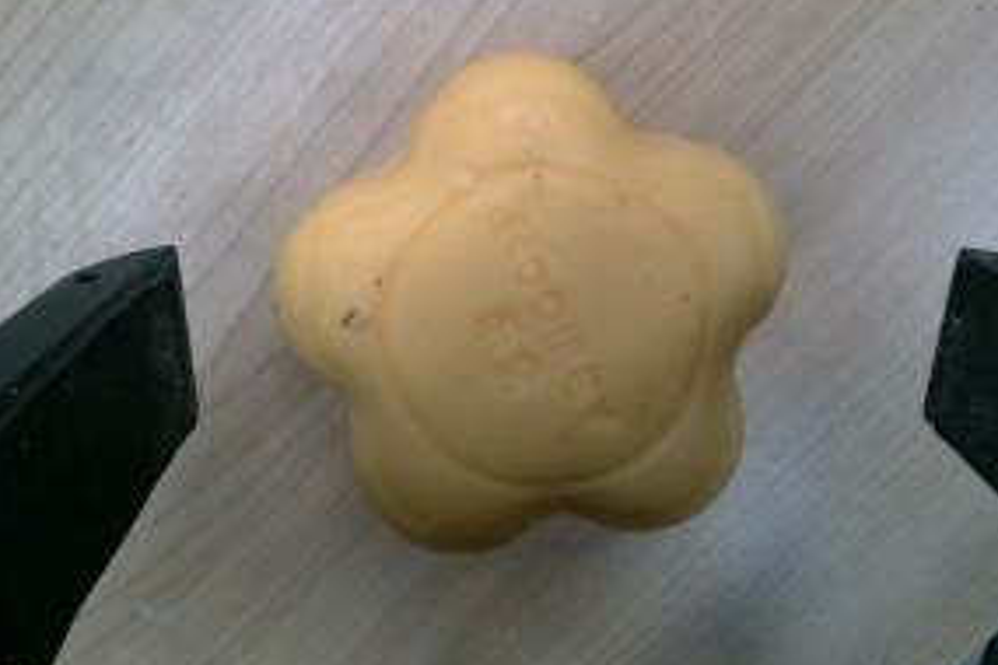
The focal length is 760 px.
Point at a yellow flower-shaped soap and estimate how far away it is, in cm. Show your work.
Position in the image: (527, 281)
Endpoints: (366, 488), (725, 155)
Size in pixels = sqrt((725 - 366)^2 + (488 - 155)^2) = 490 px
Physical size ≈ 6.1 cm
Depth = focal length * physical size / size in pixels = 760 * 6.1 / 490 = 9.5 cm
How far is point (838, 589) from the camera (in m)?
0.129
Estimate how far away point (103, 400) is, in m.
0.073
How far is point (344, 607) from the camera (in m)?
0.129
